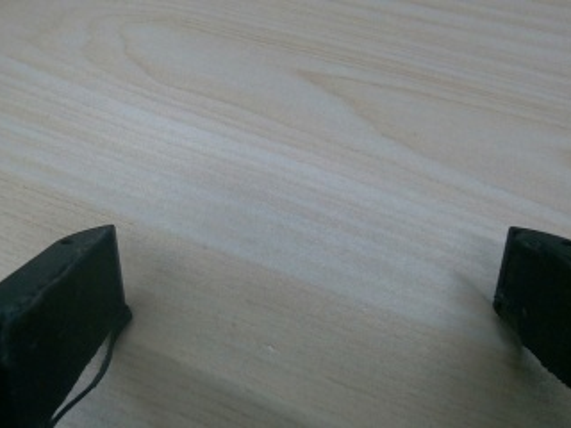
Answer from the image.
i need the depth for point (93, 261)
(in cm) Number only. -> 6.8
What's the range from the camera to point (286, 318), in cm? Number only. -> 9.6
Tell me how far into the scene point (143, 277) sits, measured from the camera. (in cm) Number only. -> 10.0
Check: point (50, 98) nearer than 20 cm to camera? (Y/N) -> Y
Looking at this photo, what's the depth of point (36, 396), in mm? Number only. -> 55
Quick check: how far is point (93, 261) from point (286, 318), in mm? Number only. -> 47
